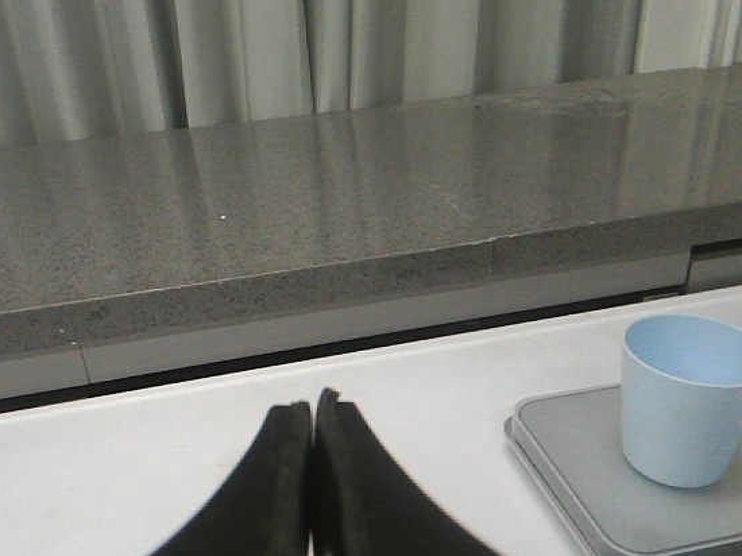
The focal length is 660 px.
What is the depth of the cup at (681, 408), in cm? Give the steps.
Physical span ≈ 10.1 cm
Endpoints: (681, 315), (681, 486)
Span in the image = 486 − 315 = 171 px
Distance = focal length × physical span ÷ span in the image = 660 × 10.1 ÷ 171 = 39.0 cm
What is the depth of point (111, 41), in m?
1.066
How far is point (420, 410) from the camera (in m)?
0.530
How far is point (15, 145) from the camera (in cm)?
109.2
